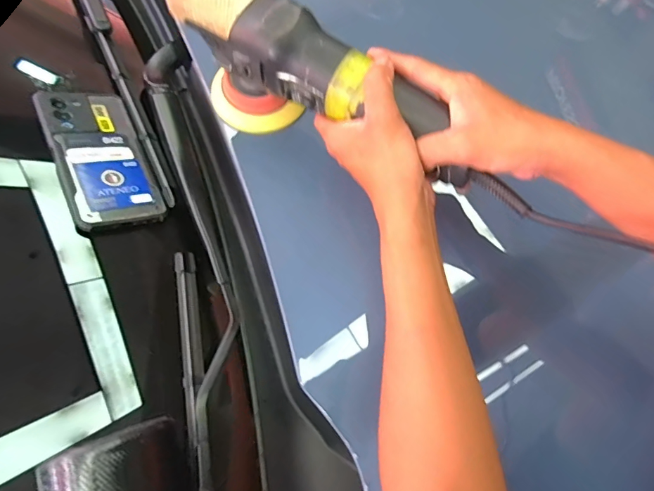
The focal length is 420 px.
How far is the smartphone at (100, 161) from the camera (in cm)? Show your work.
Edges: (78, 92), (124, 224)
Real size across the view ≈ 14.1 cm
Size in pixels = √((124 − 78)² + (224 − 92)²) = 140 px
Distance = focal length × real size / size in pixels = 420 × 14.1 / 140 = 42.3 cm
